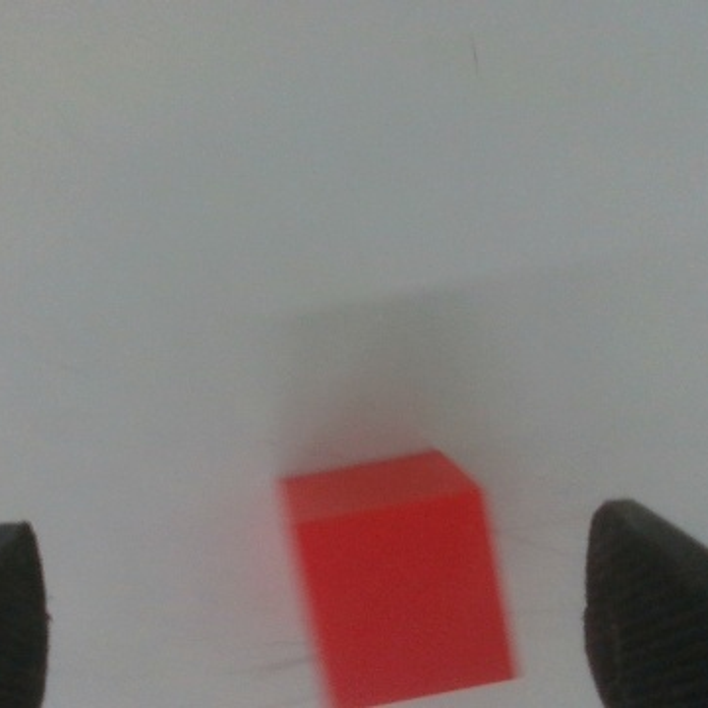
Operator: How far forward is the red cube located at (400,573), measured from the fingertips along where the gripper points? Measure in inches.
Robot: 2.7 inches
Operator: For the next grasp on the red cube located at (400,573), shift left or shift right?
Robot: right
